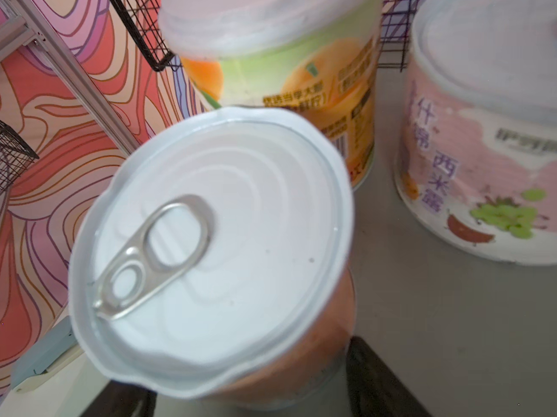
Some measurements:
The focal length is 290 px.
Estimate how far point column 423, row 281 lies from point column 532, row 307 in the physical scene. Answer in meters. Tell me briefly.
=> 0.030 m
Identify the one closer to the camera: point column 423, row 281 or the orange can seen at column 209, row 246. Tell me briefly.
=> The closer one is the orange can seen at column 209, row 246.
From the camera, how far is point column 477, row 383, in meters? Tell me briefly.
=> Depth: 0.096 m.
